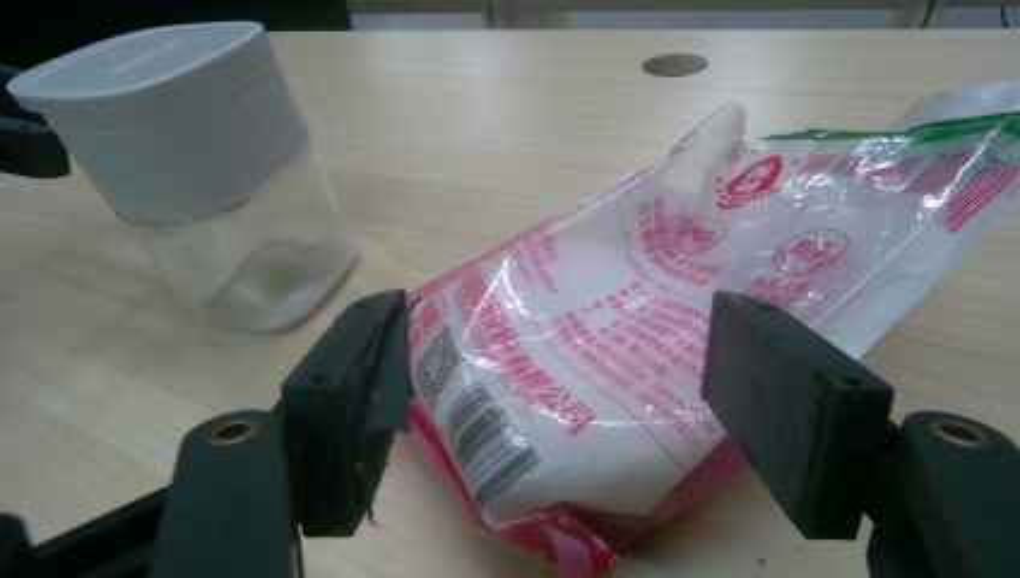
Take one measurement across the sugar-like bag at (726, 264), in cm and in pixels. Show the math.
Real size ≈ 19.5 cm
Opposite edges: (449, 478), (954, 89)
Apparent size = √((954 − 449)² + (478 − 89)²) = 637 px
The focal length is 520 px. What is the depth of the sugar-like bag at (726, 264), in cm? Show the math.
Distance from the camera = focal length × real size ÷ apparent size = 520 × 19.5 ÷ 637 = 15.9 cm
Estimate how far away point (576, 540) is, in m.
0.121
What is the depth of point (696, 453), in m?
0.123
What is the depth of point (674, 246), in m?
0.179
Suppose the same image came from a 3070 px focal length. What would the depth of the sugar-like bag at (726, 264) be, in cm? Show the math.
Distance from the camera = focal length × real size ÷ apparent size = 3070 × 19.5 ÷ 637 = 94.0 cm
